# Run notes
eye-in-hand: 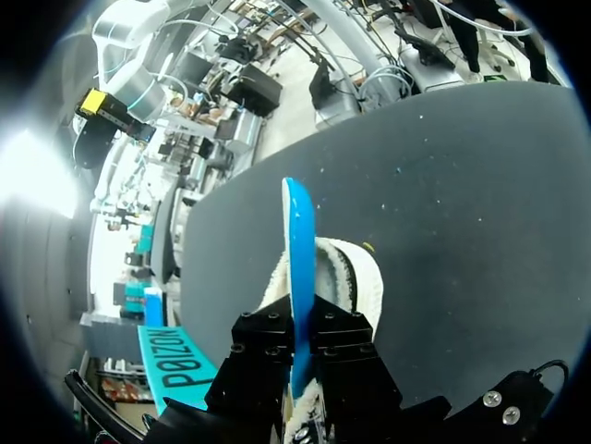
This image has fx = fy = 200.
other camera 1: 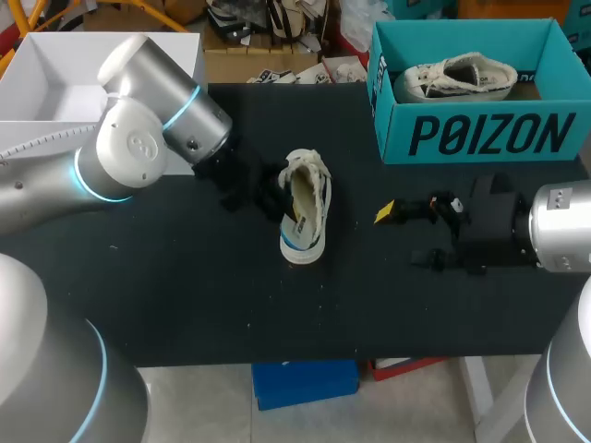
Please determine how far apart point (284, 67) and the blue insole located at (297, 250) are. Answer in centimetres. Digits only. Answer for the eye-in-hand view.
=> 292.7
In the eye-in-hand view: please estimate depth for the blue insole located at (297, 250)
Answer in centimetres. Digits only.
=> 8.0
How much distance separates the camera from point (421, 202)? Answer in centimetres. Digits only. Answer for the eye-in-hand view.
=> 13.6
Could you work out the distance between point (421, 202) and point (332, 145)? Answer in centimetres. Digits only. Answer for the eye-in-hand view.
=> 12.4
